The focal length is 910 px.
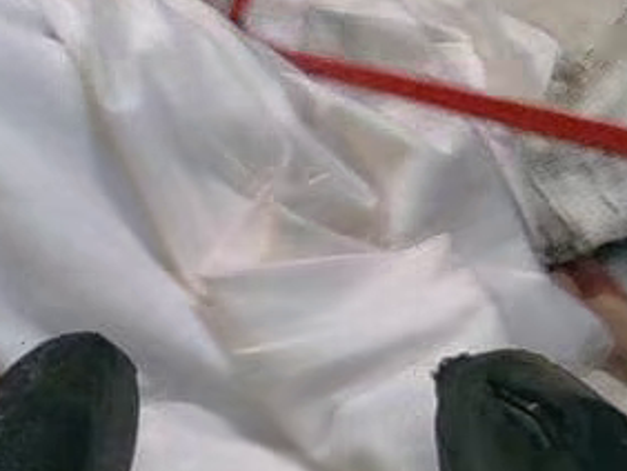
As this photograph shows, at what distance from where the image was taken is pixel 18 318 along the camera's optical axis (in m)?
0.201

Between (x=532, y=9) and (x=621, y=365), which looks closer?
(x=621, y=365)

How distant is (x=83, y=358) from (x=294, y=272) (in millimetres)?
105

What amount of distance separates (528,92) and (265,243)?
150 millimetres

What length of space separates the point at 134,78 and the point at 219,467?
95 millimetres

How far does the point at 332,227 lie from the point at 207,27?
0.063 m

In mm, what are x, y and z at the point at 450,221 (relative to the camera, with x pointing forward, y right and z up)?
(225, 33, 3)

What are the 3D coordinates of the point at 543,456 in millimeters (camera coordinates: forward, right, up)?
(76, 19, -18)

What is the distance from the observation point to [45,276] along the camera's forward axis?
200 mm

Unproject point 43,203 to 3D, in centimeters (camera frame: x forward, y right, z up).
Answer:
(20.5, -6.3, 0.8)

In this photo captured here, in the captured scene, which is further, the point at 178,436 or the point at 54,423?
the point at 178,436

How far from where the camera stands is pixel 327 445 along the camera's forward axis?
178 millimetres

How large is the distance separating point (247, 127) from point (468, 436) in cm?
13.5

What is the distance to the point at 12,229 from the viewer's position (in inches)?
8.02

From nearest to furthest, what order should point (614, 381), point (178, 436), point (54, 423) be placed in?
point (54, 423)
point (178, 436)
point (614, 381)

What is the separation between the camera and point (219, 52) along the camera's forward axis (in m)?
0.225

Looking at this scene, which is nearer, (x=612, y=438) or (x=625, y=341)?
(x=612, y=438)

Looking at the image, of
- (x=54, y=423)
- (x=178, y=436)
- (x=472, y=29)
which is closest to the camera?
(x=54, y=423)

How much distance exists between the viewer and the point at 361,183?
0.221 metres

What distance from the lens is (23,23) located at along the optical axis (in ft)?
0.743

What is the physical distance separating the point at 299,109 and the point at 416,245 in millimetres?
44

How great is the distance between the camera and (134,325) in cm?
19.2

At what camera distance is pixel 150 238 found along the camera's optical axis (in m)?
0.206
